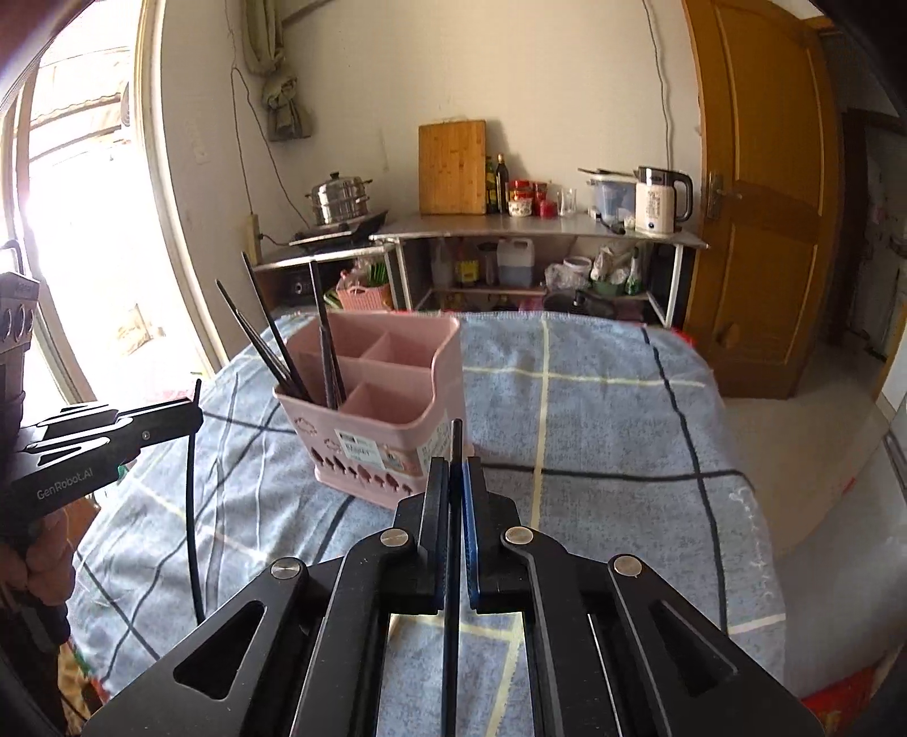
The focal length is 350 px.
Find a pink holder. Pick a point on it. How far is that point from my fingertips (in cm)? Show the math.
Where the fingertips would meet: at (453, 476), depth ~ 12.9 cm
Pink holder: at (373, 449), depth ~ 25.0 cm
Forward = object depth - fingertip depth = 25.0 - 12.9 = 12.1 cm
Right of the fingertips ~ -5.8 cm
Down from the fingertips ~ 1.4 cm
Distance = sqrt(forward**2 + right**2 + down**2) = sqrt(12.1**2 + (-5.8)**2 + 1.4**2) = 13.5 cm
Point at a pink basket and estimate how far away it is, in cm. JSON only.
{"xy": [357, 297], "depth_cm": 131.4}
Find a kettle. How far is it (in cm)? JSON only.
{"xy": [656, 198], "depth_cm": 85.7}
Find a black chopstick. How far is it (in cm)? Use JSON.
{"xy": [282, 346], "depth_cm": 27.7}
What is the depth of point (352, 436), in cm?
25.0
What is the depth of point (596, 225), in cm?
108.7
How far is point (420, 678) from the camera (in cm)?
16.8
